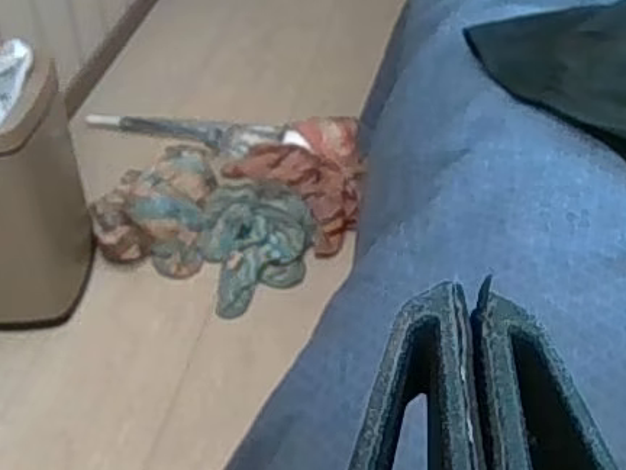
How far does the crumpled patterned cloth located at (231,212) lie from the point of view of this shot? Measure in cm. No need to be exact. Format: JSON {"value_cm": 142}
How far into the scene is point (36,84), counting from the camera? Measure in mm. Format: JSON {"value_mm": 1252}
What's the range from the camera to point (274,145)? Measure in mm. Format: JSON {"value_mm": 1538}
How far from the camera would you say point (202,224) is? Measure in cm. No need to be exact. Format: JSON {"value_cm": 143}
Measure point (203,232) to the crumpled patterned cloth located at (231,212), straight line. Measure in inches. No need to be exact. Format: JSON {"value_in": 2}
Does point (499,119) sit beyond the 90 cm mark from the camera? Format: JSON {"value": false}
